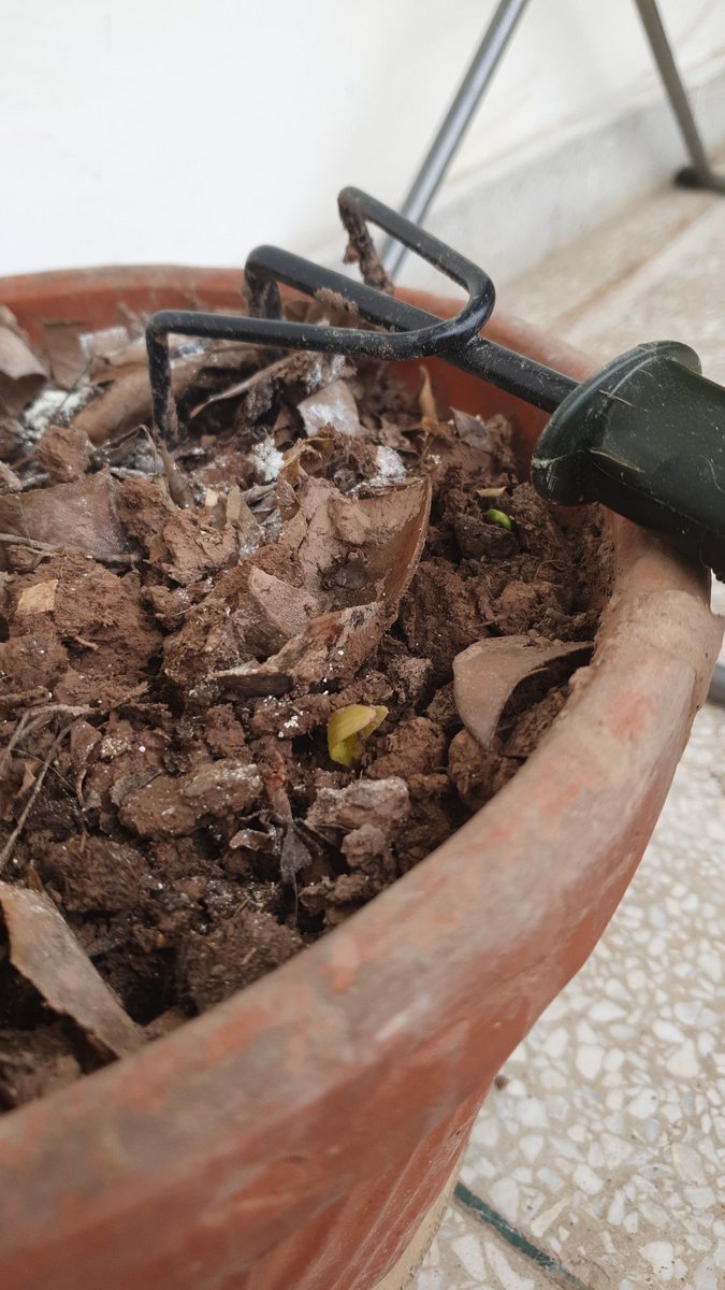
In reality, the dead leaf at (x=344, y=582) is 0.037 m wide.
From where the picture was taken, the dead leaf at (x=344, y=582) is about 0.346 m away.
